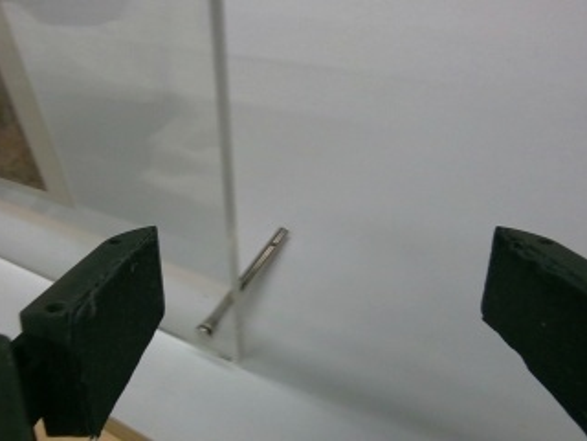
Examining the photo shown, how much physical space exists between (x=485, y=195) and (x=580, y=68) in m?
0.161

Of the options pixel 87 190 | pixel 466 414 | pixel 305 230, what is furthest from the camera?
pixel 87 190

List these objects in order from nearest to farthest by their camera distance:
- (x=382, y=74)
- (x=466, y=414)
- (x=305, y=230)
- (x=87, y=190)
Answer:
1. (x=466, y=414)
2. (x=305, y=230)
3. (x=87, y=190)
4. (x=382, y=74)

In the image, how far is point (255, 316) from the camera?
0.582 feet

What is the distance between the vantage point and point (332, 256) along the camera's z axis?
194mm

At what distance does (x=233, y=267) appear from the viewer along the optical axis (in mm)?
194

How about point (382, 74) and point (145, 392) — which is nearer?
point (145, 392)

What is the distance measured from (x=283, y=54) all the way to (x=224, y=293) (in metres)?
0.235

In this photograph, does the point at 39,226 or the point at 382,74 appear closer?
the point at 39,226

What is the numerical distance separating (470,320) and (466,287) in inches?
0.61

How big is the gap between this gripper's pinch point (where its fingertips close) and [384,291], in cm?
7.9

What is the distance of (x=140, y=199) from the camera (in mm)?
234

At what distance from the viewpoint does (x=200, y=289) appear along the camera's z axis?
7.38 inches

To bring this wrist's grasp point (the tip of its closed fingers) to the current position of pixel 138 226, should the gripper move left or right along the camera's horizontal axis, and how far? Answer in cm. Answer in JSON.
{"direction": "left", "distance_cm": 9.4}

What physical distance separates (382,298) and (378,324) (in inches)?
0.48

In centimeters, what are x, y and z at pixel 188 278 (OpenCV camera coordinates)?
(-5.1, 2.8, 19.3)

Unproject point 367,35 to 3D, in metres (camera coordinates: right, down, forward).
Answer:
(0.065, -0.162, 0.350)

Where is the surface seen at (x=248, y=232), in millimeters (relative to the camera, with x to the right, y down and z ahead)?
(-23, 6, 208)

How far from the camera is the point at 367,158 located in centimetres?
23.9

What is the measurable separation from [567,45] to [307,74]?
204 mm

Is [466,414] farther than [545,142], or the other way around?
[545,142]

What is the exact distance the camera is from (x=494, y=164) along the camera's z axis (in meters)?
0.225

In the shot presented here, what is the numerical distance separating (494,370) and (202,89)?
270 mm

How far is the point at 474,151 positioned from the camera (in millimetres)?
235

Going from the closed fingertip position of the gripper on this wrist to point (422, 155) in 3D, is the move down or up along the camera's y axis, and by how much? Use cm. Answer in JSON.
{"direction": "up", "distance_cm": 4.5}

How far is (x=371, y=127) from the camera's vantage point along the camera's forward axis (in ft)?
0.852

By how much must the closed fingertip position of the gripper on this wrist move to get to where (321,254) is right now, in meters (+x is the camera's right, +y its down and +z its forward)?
(0.006, 0.010, 0.082)
